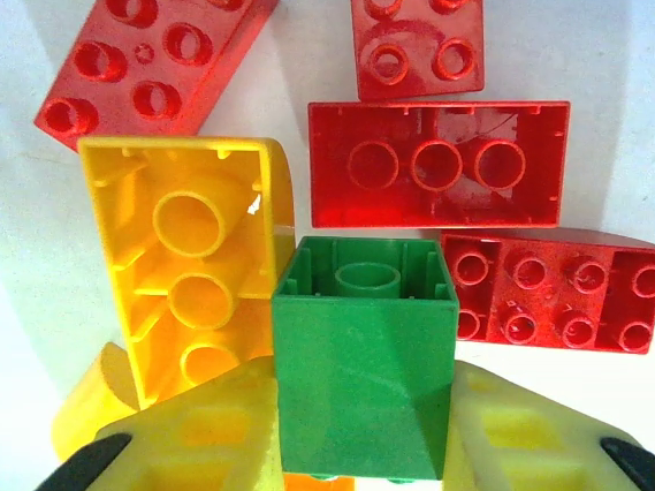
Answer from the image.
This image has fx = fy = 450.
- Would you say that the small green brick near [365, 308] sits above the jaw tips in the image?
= yes
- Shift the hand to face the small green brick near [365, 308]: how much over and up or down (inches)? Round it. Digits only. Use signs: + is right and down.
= 0, -1
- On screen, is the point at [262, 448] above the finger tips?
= no
